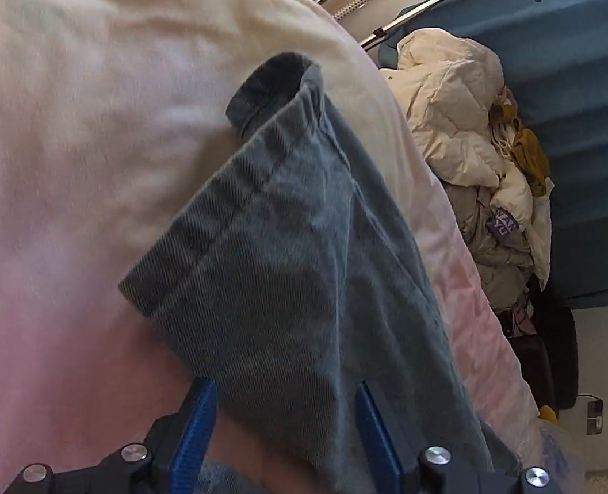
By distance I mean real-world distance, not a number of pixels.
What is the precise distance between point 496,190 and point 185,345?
975mm

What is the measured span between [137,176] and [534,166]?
1.046 meters

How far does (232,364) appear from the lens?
13.9 cm

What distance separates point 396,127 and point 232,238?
0.794 ft

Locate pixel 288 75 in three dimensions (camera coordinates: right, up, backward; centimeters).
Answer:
(-0.7, 9.1, -17.2)

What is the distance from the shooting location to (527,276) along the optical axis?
1.045 m

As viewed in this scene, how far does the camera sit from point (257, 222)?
5.25 inches

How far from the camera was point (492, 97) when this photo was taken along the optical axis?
89.9cm

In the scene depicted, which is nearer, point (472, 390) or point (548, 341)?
point (472, 390)

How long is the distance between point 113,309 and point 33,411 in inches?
2.18

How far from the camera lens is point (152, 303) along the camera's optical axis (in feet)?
0.393

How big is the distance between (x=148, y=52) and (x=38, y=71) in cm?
6.1

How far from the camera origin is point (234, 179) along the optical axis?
0.416 ft

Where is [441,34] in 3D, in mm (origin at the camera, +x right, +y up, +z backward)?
(369, 582, -772)

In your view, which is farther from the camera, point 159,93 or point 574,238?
point 574,238

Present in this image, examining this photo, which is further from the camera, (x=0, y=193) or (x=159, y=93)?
(x=159, y=93)

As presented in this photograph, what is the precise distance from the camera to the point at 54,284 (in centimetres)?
11.5

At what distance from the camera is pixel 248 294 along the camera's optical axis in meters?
0.134

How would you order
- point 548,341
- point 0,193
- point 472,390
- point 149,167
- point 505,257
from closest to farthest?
1. point 0,193
2. point 149,167
3. point 472,390
4. point 505,257
5. point 548,341

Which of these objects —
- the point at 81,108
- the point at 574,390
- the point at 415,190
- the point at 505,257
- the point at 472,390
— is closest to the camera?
the point at 81,108

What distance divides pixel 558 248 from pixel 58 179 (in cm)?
187.0

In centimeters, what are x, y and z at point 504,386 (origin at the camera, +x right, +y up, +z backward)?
(34.2, -22.1, -49.1)

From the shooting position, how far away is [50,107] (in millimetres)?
116
